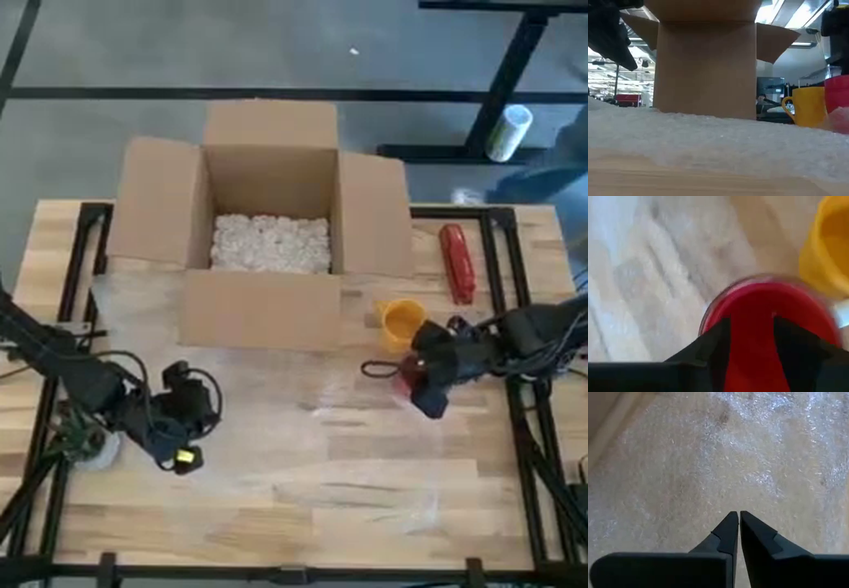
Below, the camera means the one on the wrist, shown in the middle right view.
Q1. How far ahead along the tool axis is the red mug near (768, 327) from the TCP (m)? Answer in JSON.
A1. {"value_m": 0.006}

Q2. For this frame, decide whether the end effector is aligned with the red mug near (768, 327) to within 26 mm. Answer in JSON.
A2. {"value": true}

